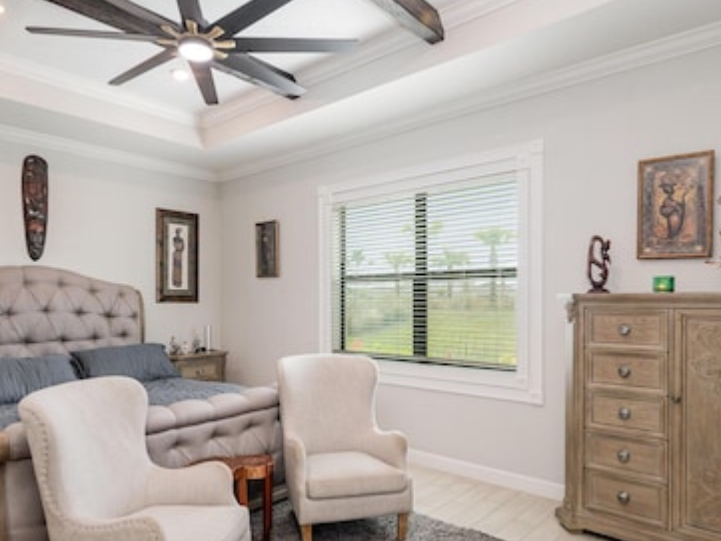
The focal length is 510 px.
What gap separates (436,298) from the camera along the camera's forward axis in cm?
404

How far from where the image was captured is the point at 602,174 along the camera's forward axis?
10.8 ft

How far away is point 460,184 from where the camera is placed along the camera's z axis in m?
3.89

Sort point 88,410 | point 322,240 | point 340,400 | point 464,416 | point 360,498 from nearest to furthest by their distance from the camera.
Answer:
point 88,410, point 360,498, point 340,400, point 464,416, point 322,240

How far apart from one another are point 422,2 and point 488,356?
7.49ft

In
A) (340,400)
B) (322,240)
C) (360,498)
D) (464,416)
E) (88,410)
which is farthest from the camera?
(322,240)

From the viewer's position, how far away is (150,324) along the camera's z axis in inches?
186

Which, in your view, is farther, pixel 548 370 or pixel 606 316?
pixel 548 370

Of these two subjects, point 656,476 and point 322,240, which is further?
point 322,240

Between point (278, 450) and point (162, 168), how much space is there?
3.18 meters

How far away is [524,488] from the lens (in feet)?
11.2

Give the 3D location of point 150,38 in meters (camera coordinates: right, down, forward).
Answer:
(-0.99, -1.07, 2.35)

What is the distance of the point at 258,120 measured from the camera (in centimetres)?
418

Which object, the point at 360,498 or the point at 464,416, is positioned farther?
the point at 464,416

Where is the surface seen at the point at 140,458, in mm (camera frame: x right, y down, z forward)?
(-967, 823, 2087)

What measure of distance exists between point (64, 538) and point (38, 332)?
259 cm

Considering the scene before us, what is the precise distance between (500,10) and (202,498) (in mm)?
2886

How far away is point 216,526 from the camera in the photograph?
6.12 feet

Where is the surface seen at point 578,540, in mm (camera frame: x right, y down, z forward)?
(1129, 1435, 2760)

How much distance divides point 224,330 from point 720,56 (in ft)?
14.5

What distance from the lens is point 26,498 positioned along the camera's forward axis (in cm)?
192

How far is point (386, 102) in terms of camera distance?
3717 millimetres

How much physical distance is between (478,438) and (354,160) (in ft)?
7.99
